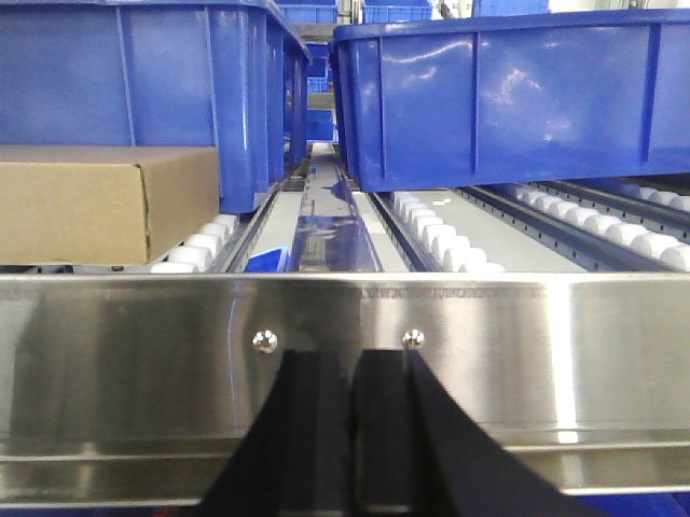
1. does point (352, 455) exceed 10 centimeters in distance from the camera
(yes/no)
no
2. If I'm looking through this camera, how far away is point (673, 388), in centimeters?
21.6 centimeters
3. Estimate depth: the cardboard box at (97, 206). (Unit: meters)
0.274 meters
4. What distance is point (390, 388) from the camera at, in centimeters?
9.6 centimeters
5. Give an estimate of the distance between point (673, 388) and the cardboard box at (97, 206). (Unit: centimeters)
27.6 centimeters
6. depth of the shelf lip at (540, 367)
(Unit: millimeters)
214 millimeters
